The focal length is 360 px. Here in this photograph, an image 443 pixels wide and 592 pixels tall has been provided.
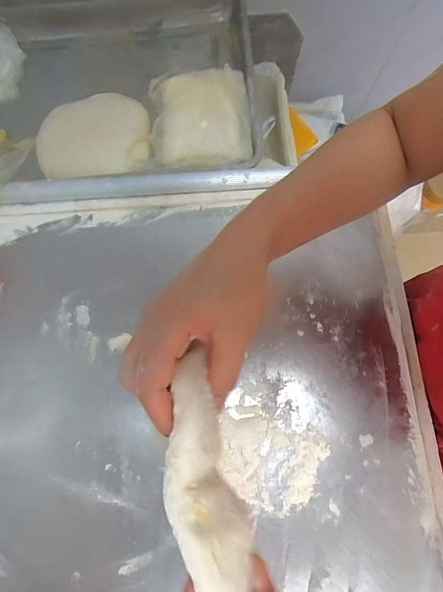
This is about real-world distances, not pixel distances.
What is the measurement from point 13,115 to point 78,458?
60.5cm

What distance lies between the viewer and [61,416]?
1.560ft

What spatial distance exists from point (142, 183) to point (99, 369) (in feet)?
0.92

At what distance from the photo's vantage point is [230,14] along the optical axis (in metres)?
0.68

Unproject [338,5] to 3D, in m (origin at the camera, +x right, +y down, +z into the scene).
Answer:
(0.262, -0.649, 0.796)

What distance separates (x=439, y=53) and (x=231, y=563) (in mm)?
1220

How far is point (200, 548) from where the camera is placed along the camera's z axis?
16.9 centimetres

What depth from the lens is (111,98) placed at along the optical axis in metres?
0.64

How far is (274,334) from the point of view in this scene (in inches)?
20.08

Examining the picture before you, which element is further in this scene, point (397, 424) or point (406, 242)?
point (406, 242)

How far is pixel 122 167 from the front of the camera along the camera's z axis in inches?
23.69

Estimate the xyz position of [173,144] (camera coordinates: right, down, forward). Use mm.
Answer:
(-79, -249, 585)

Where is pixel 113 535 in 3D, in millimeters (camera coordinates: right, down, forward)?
(-136, 299, 446)

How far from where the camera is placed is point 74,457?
460 millimetres

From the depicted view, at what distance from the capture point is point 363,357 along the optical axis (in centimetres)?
50.4

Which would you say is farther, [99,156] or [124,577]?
[99,156]

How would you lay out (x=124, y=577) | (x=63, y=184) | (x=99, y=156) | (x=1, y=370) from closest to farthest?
(x=124, y=577) < (x=1, y=370) < (x=63, y=184) < (x=99, y=156)

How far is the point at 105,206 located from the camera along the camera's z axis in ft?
1.78

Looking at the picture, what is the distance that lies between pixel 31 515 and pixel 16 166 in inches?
22.18

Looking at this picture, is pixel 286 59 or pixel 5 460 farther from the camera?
pixel 286 59

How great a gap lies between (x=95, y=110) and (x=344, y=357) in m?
0.57

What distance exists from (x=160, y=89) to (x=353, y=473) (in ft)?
2.26

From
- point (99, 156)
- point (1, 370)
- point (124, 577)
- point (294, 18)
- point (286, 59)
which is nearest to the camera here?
point (124, 577)
